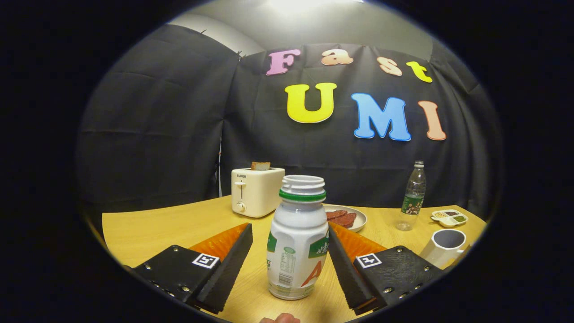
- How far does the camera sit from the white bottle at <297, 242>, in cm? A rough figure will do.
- 10 centimeters
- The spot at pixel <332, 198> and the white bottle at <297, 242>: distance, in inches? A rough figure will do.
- 26 inches
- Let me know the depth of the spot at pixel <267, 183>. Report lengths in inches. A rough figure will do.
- 17 inches
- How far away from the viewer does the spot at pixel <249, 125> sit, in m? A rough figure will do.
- 0.84 meters
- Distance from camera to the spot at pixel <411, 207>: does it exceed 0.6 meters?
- No
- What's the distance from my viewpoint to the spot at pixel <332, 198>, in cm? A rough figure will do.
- 72 centimeters
